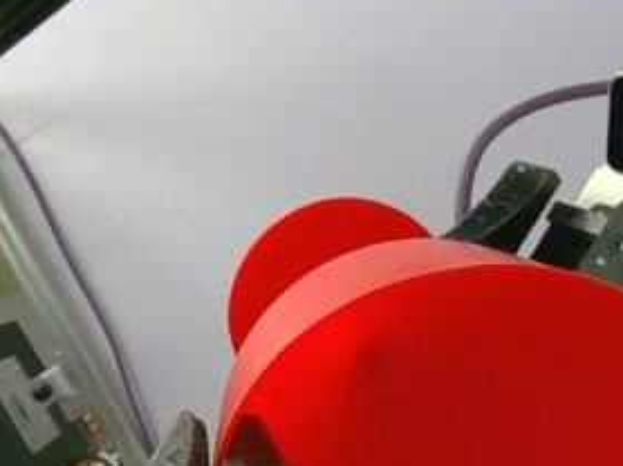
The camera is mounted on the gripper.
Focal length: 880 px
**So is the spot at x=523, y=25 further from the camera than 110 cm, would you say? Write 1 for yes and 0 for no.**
0

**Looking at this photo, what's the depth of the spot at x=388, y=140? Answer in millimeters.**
Roughly 853 mm.

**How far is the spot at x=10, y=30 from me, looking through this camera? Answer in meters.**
It's 3.726 m away.

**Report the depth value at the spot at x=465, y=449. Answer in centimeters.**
Close to 13.4 cm.

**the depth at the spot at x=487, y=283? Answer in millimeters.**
I'd say 128 mm.

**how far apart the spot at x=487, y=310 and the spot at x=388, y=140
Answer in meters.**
approx 0.732 m

